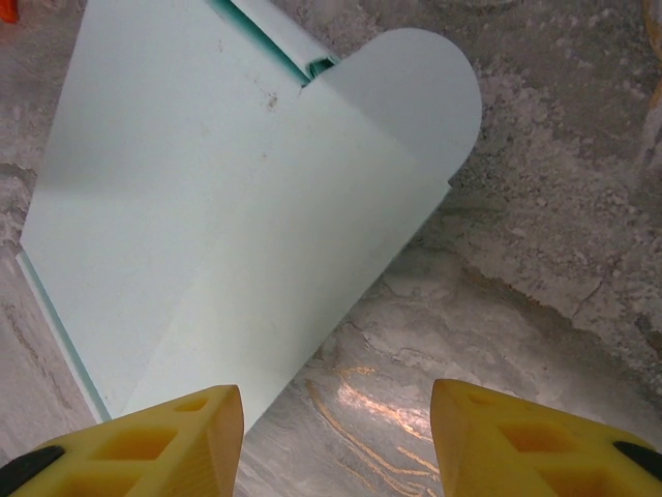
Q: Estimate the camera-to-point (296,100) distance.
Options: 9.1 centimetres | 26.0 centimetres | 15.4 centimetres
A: 9.1 centimetres
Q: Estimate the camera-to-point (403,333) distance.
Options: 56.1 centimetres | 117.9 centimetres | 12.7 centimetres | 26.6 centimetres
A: 12.7 centimetres
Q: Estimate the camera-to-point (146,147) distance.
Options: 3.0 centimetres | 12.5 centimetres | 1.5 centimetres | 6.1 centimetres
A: 12.5 centimetres
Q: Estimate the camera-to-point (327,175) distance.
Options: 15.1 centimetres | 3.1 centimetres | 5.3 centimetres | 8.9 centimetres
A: 8.9 centimetres
